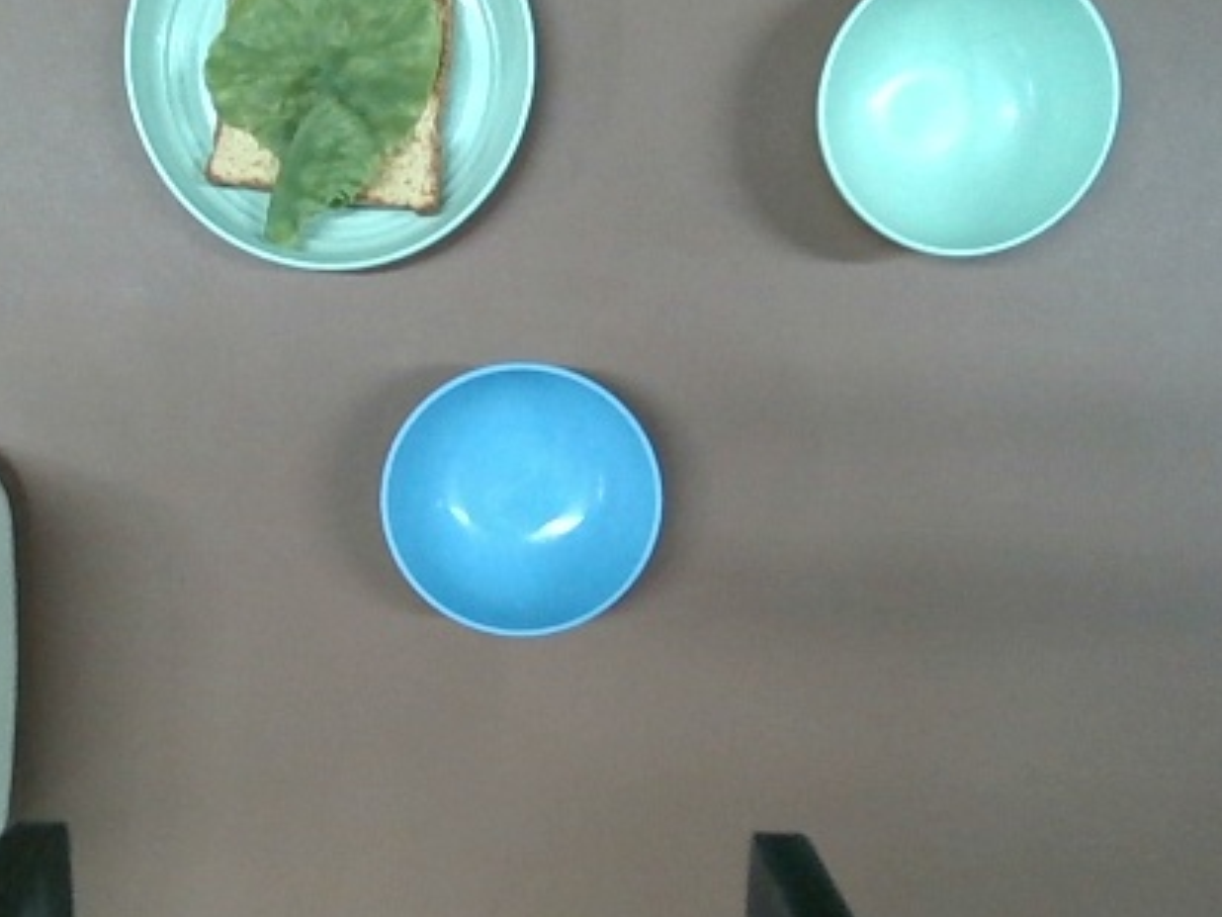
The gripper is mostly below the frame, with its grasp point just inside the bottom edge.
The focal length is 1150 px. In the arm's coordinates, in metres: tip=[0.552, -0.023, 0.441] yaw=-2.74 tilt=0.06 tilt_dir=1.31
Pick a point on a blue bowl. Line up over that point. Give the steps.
Blue bowl: at (523, 470)
Going straight down, the gripper lands at: (495, 466)
Error right in the image ~ 0.014 m
Error up in the image ~ -0.002 m
Image right, in the arm's axes = (cos(yaw), sin(yaw)) = (cos(-2.74), sin(-2.74)) = (-0.920, -0.391)
Image up, in the arm's axes = (-sin(yaw), cos(yaw)) = (0.391, -0.920)
Move = error right * image right + error up * image up = 0.014 * (-0.920, -0.391) + (-0.002) * (0.391, -0.920) = (-0.014, -0.004) m
Goal = tip + move = (0.552, -0.023) + (-0.014, -0.004) = (0.538, -0.027) m
Length of the move = sqrt((-0.014)**2 + (-0.004)**2) = 0.015 m
Lined up before the move (within 0.02 m)? 0.015 < 0.02, so yes
